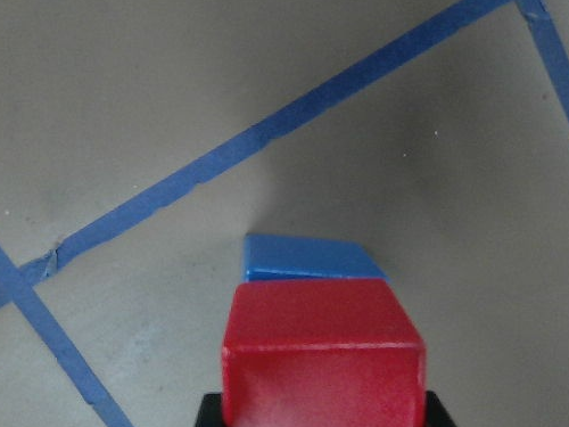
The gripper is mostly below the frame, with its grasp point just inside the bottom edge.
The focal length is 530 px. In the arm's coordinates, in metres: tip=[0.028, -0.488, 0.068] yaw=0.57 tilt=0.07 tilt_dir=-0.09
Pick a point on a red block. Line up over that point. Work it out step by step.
Red block: at (326, 354)
Going straight down, the gripper lands at: (317, 420)
Offset right in the picture ~ 0.000 m
Offset up in the picture ~ 0.031 m
Picture right, in the arm's axes = (cos(yaw), sin(yaw)) = (cos(0.57), sin(0.57)) = (0.842, 0.540)
Picture up, in the arm's axes = (-sin(yaw), cos(yaw)) = (-0.540, 0.842)
Move = offset right * picture right + offset up * picture up = 0.000 * (0.842, 0.540) + 0.031 * (-0.540, 0.842) = (-0.017, 0.026) m
New position = tip + move = (0.028, -0.488) + (-0.017, 0.026) = (0.011, -0.462) m
Distance to move = sqrt((-0.017)**2 + 0.026**2) = 0.031 m
Lined up before moving (within 0.02 m)? 0.031 >= 0.02, so no
